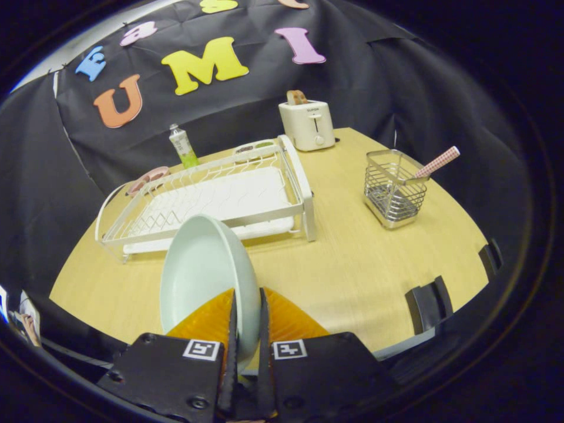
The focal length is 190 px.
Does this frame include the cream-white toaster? yes
